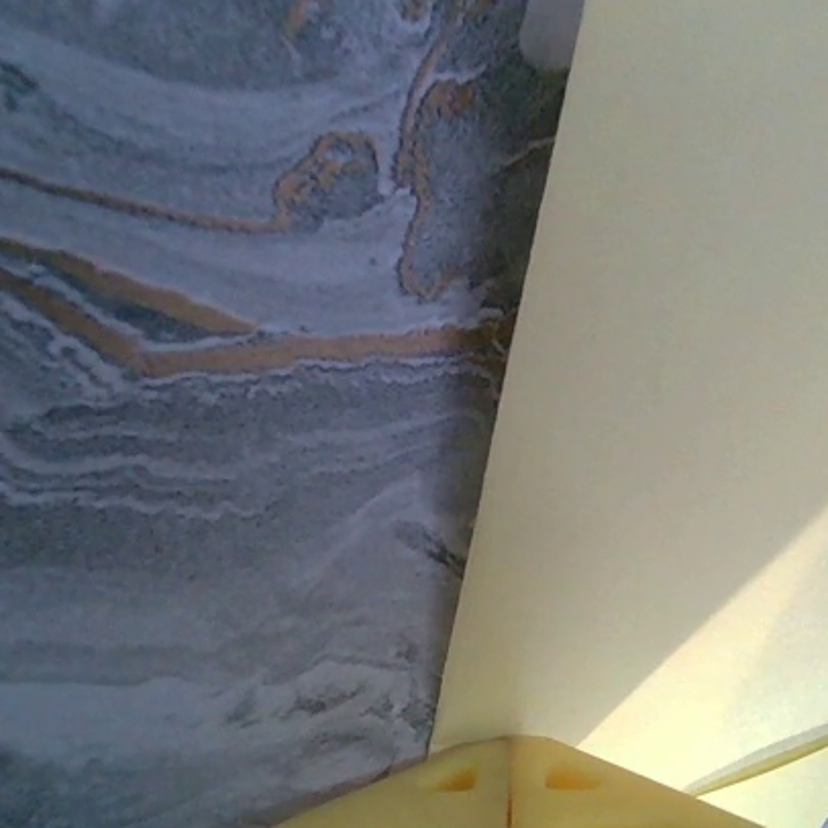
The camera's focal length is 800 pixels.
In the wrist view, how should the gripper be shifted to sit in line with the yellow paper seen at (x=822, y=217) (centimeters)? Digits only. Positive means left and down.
[-3.7, -5.9]
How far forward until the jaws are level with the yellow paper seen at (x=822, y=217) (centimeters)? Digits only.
3.0
